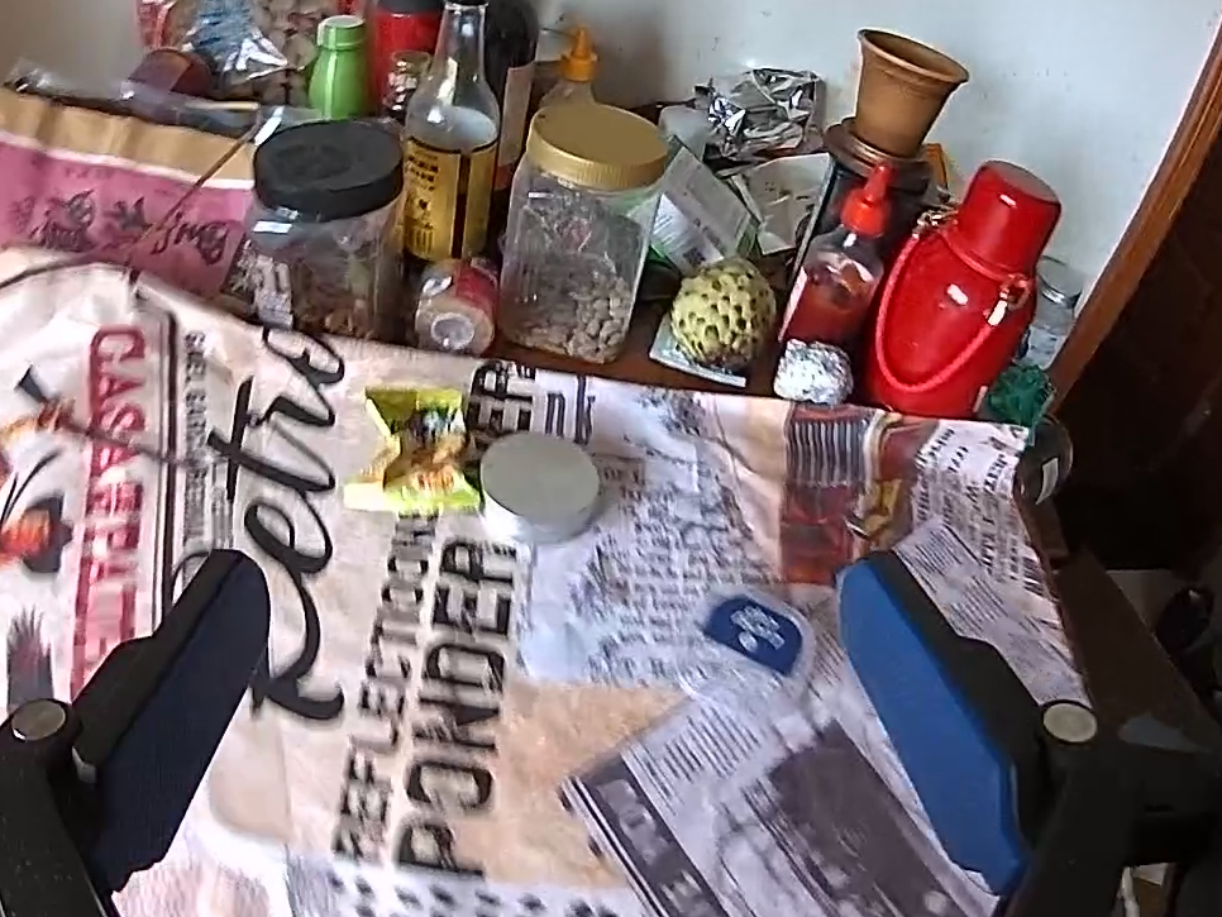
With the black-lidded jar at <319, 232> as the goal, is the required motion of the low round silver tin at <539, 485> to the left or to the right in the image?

left

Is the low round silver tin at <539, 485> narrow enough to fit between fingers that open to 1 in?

no

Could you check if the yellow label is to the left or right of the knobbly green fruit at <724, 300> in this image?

left

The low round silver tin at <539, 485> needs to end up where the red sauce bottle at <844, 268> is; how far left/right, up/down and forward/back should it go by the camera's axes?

8.1 in right, 5.2 in up, 2.9 in forward

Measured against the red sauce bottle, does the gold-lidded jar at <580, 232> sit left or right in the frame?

left

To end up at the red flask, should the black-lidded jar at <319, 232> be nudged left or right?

right

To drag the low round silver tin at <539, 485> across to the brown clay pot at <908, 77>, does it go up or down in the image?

up

